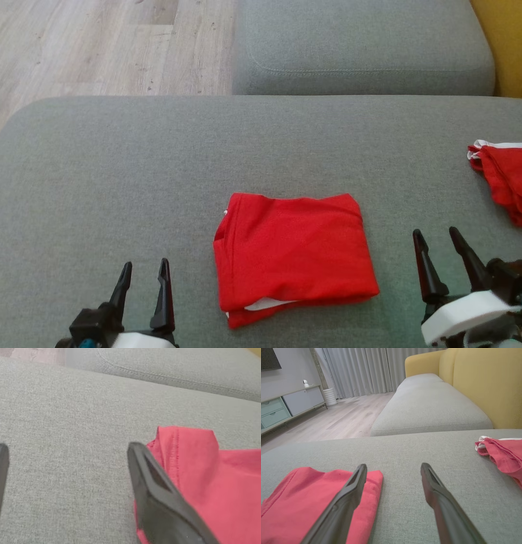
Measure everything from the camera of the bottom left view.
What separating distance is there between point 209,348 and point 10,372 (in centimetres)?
58.1

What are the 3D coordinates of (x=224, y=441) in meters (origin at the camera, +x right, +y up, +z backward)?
(0.101, 0.006, -0.357)

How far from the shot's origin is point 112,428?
0.31 meters

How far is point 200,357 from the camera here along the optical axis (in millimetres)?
735

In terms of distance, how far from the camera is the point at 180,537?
0.07 metres

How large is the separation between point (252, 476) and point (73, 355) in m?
0.72

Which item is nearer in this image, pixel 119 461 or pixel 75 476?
pixel 75 476

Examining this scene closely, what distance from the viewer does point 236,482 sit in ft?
0.84

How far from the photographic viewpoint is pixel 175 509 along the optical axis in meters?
0.08

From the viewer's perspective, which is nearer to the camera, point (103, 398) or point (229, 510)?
point (229, 510)

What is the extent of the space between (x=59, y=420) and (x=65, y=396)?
0.06m

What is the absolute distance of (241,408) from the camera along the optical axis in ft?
1.55

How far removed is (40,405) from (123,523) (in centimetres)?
16.1

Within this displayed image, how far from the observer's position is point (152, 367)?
65.0cm

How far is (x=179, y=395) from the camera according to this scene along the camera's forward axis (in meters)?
0.46

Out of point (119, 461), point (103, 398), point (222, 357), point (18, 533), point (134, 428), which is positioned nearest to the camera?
point (18, 533)

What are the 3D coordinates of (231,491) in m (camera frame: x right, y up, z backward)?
(0.073, -0.033, -0.243)

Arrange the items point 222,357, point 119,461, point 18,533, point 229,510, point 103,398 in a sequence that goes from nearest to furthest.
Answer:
point 18,533 → point 229,510 → point 119,461 → point 103,398 → point 222,357

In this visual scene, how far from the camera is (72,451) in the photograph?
26.4 centimetres

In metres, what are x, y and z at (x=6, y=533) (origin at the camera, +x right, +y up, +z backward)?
(-0.079, -0.057, -0.186)

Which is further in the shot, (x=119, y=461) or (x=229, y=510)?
(x=119, y=461)

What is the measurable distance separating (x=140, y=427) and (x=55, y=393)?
4.23 inches

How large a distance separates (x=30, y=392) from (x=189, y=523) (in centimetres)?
29.4
